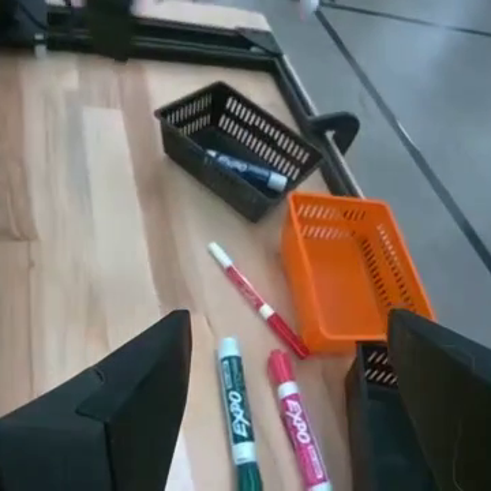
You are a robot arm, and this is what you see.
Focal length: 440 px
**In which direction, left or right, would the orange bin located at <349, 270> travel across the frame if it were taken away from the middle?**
Right.

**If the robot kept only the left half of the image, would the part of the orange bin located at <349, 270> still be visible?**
No.

